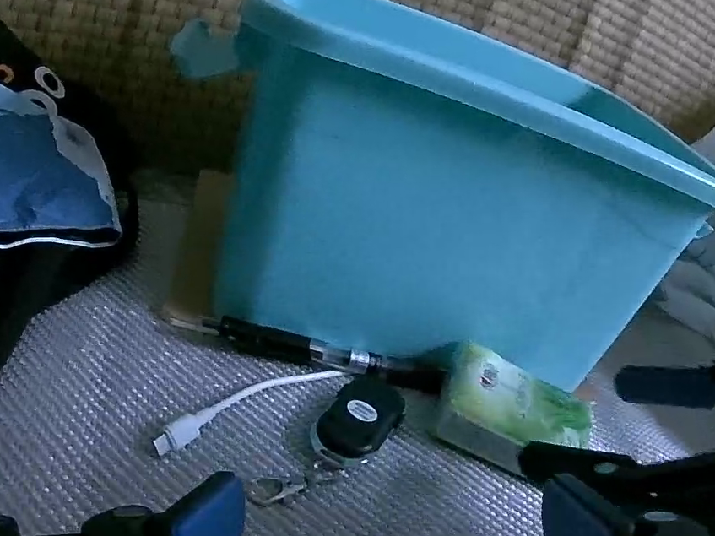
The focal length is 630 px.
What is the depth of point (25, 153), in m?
0.26
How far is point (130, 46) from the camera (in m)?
0.39
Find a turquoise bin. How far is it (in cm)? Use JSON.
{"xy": [436, 185], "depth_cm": 25.1}
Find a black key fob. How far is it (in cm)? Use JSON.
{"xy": [365, 410], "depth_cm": 26.8}
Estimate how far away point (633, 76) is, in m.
0.50
